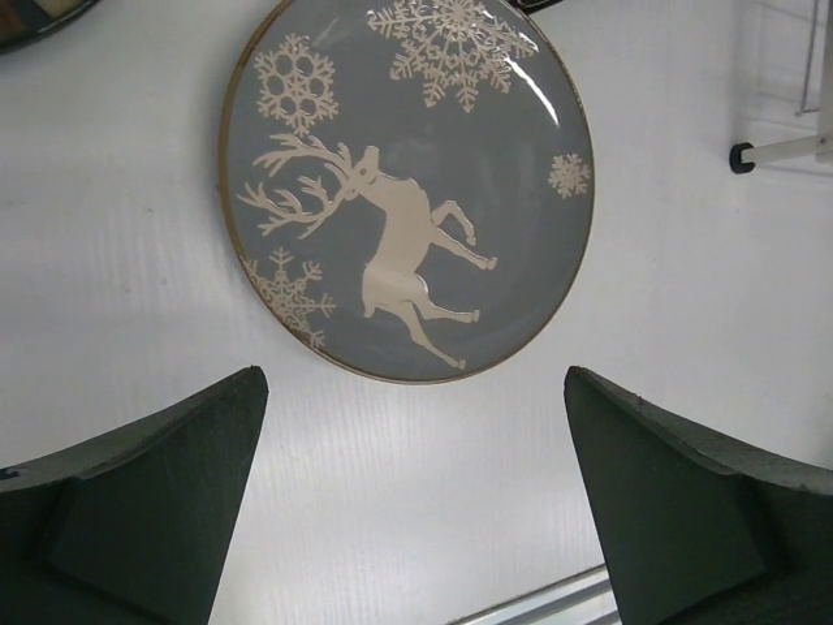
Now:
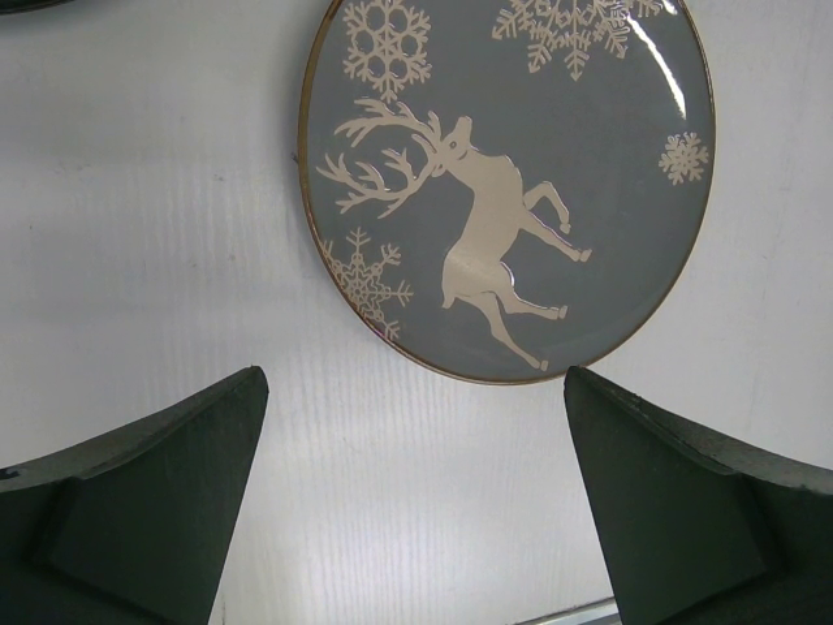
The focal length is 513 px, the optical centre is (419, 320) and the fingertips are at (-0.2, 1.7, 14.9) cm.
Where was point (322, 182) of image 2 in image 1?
[243, 208]
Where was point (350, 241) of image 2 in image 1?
[274, 260]
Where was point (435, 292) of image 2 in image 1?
[356, 303]
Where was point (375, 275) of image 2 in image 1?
[299, 290]
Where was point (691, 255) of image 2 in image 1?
[585, 259]
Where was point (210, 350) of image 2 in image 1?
[146, 371]
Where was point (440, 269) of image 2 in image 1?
[359, 282]
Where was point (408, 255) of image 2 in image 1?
[328, 271]
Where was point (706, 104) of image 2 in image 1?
[582, 129]
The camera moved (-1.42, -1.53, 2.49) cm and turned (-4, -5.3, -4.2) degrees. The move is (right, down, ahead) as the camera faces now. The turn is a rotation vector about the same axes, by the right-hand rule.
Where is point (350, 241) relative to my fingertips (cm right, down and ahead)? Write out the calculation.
Match in image 1: (274, 260)
Lens distortion: small
With the camera's turn undone = (274, 260) rotated by (4, 5.3, 4.2) degrees = (329, 216)
Disparity in y = 216 − 241 = -25 px
Pixels from centre = 216 − 320 = -104 px
Depth = (focal length × move down − pixels from centre × move ahead) / disparity = (513 × (-1.53) − (-104) × 2.49) / (-25) = (-784.89 − (-258.96)) / (-25) = -525.93 / (-25) = 21.0 cm
Right of the camera = (x − centre x) × depth / focal length = (350 − 419) × 21.0 / 513 = -2.8 cm
Down from the camera = (y − centre y) × depth / focal length = (241 − 320) × 21.0 / 513 = -3.2 cm
From the fingertips = (right, down, depth) − fingertips = (-2.8, -3.2, 21.0) − (-0.2, 1.7, 14.9) = (-2.6, -4.9, 6.1) cm
Between the fingers? no
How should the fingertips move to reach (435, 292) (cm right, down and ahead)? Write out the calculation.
Match in image 1: (356, 303)
Lens distortion: small
With the camera's turn undone = (356, 303) rotated by (4, 5.3, 4.2) degrees = (406, 264)
Disparity in x = 406 − 435 = -29 px
Pixels from centre = 406 − 419 = -13 px
Depth = (focal length × move right − pixels from centre × move ahead) / disparity = (513 × (-1.42) − (-13) × 2.49) / (-29) = (-728.46 − (-32.37)) / (-29) = -696.09 / (-29) = 24.0 cm
Right of the camera = (x − centre x) × depth / focal length = (435 − 419) × 24.0 / 513 = 0.7 cm
Down from the camera = (y − centre y) × depth / focal length = (292 − 320) × 24.0 / 513 = -1.3 cm
From the fingertips = (right, down, depth) − fingertips = (0.7, -1.3, 24.0) − (-0.2, 1.7, 14.9) = (0.9, -3.0, 9.1) cm
Between the fingers? no
